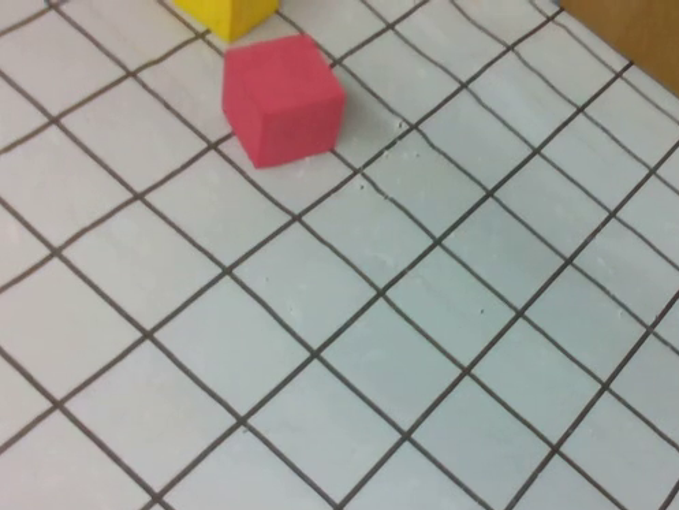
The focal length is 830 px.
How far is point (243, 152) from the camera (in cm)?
34.7
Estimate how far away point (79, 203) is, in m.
0.317
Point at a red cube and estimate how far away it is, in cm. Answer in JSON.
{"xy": [283, 96], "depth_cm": 31.7}
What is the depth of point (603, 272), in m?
0.373
